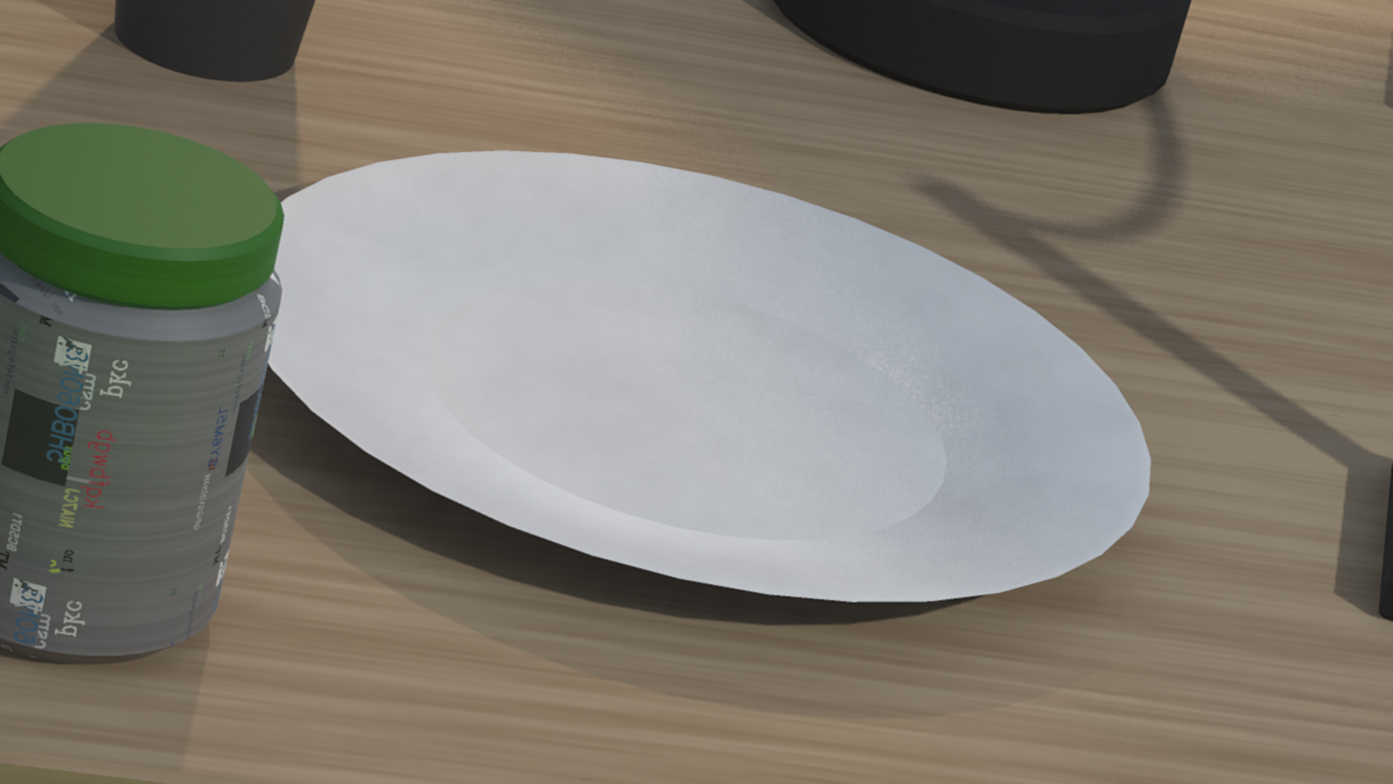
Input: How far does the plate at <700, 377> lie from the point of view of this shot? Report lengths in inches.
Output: 45.7
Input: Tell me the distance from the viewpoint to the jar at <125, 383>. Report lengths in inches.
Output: 36.5
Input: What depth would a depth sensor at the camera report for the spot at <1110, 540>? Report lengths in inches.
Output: 43.2
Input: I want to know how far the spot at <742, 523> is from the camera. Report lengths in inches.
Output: 42.9
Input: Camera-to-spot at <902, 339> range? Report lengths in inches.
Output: 47.3
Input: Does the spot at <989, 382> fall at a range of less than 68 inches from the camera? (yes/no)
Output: yes
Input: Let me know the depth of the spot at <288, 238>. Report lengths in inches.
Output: 45.3
